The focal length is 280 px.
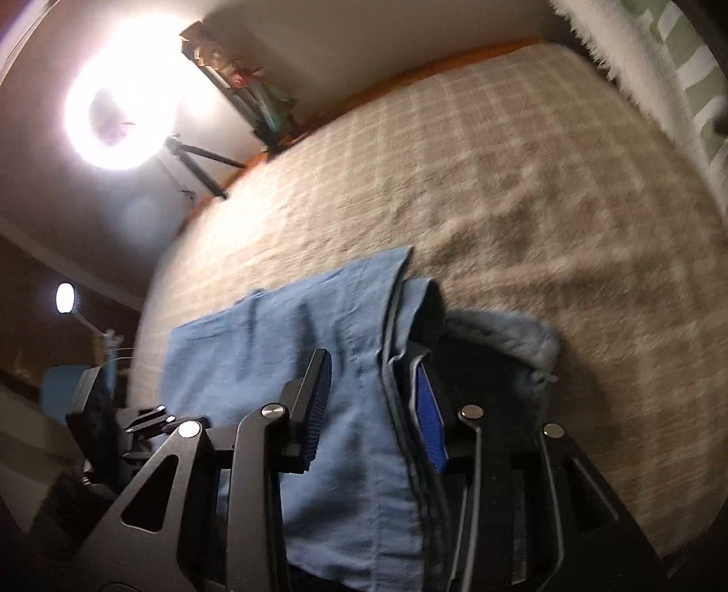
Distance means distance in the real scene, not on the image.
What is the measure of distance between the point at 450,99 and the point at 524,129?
0.12 m

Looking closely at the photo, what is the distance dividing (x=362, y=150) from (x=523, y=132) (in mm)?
197

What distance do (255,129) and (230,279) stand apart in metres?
0.28

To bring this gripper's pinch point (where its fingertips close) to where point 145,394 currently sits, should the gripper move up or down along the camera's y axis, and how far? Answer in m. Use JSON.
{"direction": "down", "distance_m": 0.191}

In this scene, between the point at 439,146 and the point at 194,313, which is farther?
the point at 194,313

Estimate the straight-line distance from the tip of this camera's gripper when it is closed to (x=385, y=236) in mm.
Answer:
155

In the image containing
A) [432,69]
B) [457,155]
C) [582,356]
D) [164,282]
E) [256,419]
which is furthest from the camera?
[164,282]

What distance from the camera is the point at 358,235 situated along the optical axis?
27.0cm

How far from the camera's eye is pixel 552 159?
18.8cm

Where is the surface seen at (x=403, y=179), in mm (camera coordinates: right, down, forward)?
(40, -120, 269)

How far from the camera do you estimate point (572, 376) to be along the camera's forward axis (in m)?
0.13

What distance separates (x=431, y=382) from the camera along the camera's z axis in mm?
89

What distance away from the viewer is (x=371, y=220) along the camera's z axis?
27.0 cm

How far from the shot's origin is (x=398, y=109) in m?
0.32

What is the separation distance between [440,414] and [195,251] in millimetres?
604

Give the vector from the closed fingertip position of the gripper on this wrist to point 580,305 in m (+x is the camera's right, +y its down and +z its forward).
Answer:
(0.142, -0.030, 0.016)

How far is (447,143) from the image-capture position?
25.7cm

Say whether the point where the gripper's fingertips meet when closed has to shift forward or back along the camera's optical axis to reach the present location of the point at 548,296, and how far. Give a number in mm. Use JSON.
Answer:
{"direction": "forward", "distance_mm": 31}

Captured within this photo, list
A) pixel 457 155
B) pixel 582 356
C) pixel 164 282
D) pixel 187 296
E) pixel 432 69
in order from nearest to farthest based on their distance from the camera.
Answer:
pixel 582 356 → pixel 457 155 → pixel 432 69 → pixel 187 296 → pixel 164 282

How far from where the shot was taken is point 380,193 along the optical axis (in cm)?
27.8

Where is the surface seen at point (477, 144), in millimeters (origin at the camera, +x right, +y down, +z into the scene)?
(115, -154, 236)

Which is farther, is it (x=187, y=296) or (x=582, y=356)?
(x=187, y=296)

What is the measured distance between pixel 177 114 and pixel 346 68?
1.182ft

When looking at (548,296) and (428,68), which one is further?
(428,68)

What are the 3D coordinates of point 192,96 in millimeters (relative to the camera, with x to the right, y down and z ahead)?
(-340, -395, 366)

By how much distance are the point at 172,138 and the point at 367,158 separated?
1.455ft

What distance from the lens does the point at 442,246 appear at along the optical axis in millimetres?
218
